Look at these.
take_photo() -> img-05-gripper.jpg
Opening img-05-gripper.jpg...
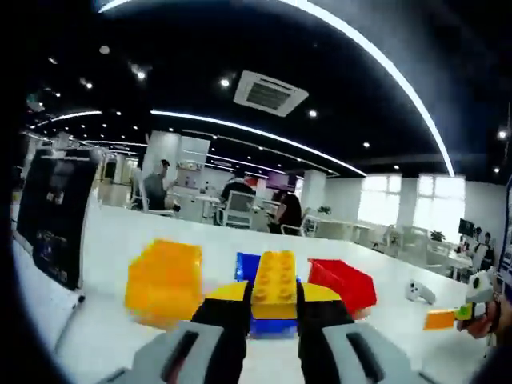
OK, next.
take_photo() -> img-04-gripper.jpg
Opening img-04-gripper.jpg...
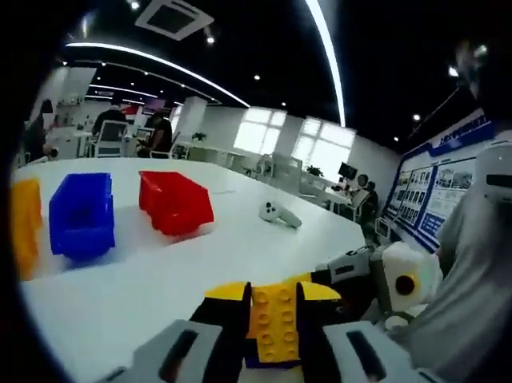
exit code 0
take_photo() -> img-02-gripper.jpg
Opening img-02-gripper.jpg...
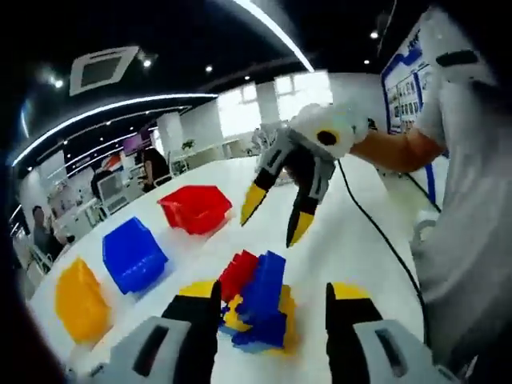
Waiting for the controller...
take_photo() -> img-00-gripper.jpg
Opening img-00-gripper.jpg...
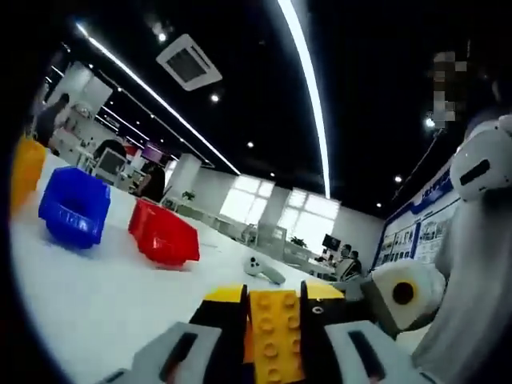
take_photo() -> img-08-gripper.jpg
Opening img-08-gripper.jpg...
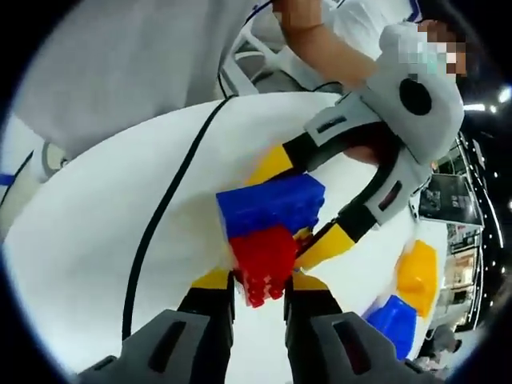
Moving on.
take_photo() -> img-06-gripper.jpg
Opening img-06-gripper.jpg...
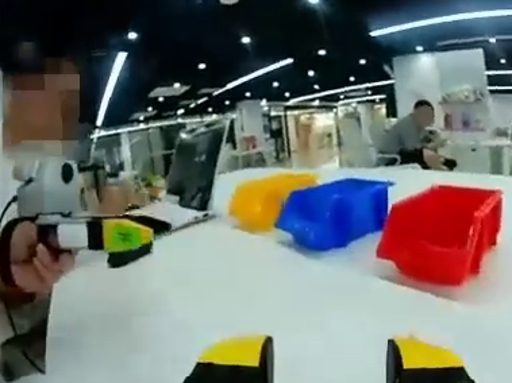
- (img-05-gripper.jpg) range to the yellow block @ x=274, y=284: 11 centimetres
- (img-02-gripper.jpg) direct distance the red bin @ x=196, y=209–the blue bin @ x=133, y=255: 22 centimetres
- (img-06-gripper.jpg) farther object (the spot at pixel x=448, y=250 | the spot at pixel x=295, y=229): the spot at pixel x=295, y=229
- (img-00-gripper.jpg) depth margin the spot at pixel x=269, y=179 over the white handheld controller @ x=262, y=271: 513 centimetres
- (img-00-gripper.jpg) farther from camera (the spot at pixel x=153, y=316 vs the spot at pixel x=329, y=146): the spot at pixel x=329, y=146
